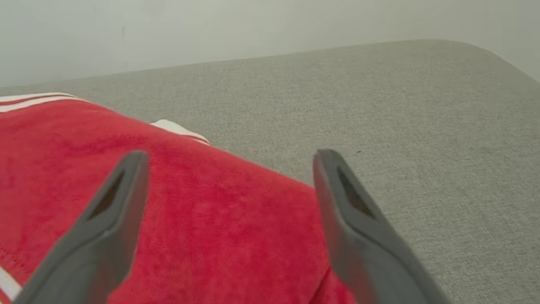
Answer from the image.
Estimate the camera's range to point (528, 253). Approx. 24.2 cm.
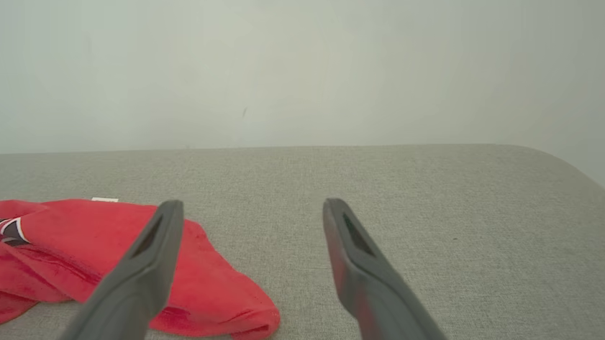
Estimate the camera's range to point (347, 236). Approx. 9.4 cm.
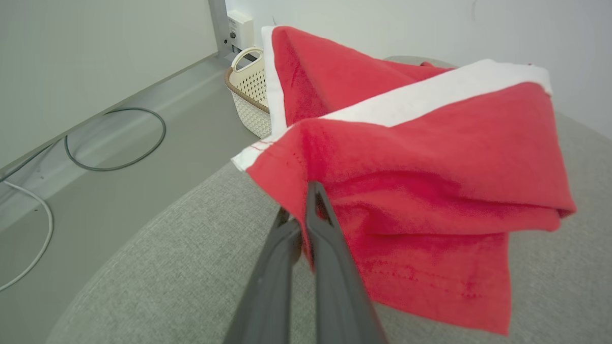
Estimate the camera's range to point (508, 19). Approx. 32.3 cm.
